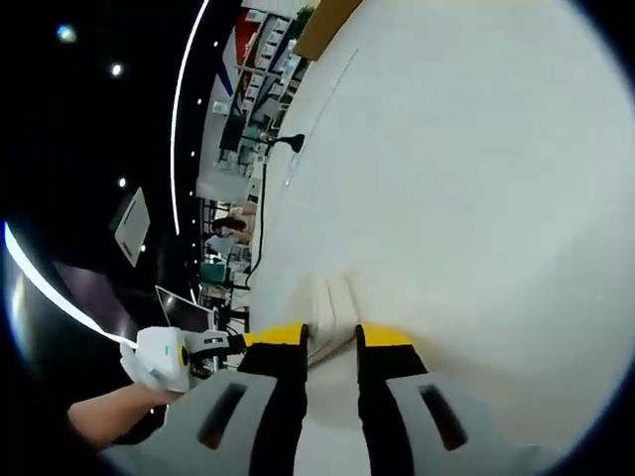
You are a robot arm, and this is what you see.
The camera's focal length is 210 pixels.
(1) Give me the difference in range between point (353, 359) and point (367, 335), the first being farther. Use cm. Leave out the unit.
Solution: 2.7
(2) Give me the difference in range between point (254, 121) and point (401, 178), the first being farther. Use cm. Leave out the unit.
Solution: 475.0
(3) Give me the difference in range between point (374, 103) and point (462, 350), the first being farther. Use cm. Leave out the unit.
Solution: 10.0
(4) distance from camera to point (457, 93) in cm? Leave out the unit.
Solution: 8.1
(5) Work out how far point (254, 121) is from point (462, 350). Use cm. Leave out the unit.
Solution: 602.5
